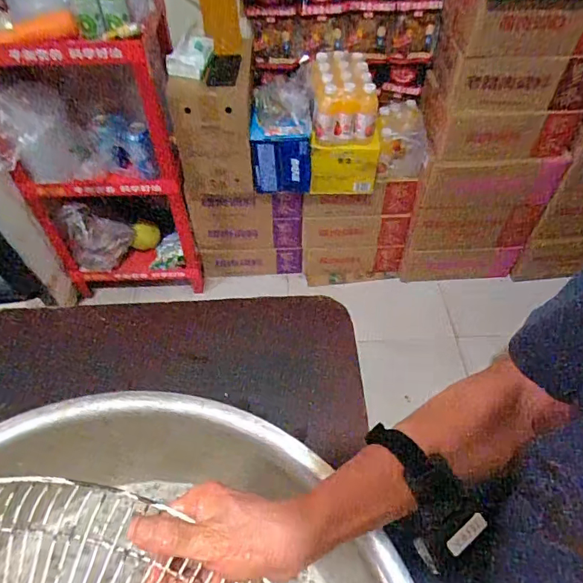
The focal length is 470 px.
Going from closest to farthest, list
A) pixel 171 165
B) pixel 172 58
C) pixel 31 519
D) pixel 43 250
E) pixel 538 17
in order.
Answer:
pixel 31 519
pixel 538 17
pixel 172 58
pixel 171 165
pixel 43 250

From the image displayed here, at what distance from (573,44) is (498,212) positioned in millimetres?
520

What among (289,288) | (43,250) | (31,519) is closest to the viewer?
(31,519)

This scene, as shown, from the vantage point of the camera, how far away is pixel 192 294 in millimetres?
1733

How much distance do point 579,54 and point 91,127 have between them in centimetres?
121.3

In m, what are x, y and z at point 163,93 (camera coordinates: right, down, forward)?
(-0.320, -0.497, 1.167)

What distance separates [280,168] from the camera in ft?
4.37

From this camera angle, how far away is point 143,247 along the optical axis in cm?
161.5

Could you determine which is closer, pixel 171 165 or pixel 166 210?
pixel 171 165

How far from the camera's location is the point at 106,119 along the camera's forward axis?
121.5 centimetres

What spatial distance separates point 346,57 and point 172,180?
0.59 m

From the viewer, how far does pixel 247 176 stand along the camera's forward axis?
1.36m

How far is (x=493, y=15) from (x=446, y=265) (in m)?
0.83

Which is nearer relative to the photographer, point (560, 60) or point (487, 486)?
point (487, 486)

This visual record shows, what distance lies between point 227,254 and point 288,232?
23.5cm

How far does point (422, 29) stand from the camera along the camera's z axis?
122.1 centimetres

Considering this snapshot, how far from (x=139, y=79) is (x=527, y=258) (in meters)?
1.34

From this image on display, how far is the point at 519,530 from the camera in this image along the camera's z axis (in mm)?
363

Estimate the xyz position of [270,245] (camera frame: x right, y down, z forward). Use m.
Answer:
(-0.074, -0.160, 1.618)

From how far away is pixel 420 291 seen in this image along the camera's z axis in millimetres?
1759

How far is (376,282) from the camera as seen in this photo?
173.9cm

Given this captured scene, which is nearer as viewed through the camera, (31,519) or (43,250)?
(31,519)

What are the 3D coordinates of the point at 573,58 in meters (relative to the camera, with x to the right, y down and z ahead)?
(0.660, -0.547, 1.092)
